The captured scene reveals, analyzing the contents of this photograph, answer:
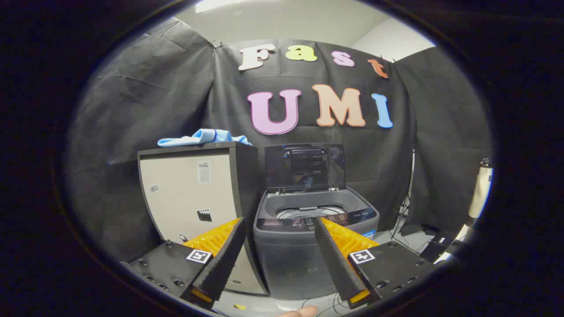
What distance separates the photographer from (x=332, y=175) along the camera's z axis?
613 mm

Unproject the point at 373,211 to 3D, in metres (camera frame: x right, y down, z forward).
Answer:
(0.276, 0.169, 0.372)

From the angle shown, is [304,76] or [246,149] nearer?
[246,149]

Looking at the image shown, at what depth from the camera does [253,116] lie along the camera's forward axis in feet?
2.601

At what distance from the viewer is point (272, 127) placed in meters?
0.798

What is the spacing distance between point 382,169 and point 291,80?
891mm

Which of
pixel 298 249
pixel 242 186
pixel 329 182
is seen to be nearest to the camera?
pixel 298 249

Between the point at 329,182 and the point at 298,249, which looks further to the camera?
the point at 329,182

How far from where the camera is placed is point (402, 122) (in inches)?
30.95

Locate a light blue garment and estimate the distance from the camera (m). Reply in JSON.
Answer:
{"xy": [202, 137], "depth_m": 0.291}

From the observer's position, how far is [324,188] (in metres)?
0.615

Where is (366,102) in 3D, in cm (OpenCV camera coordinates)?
(53.9, -47.1, 77.2)

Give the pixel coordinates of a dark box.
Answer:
[436, 244]

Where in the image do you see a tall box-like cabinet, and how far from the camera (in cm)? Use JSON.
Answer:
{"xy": [189, 193], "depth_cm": 32.5}

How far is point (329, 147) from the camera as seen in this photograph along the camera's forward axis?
60.4 centimetres

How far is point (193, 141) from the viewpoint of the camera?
287 millimetres

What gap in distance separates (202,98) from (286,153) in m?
0.669

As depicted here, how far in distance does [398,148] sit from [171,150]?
123.3 cm

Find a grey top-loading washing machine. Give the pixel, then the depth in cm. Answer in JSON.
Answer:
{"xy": [304, 251], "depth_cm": 30.1}

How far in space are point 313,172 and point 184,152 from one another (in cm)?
49.3

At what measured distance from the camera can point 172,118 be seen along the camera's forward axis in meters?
0.527
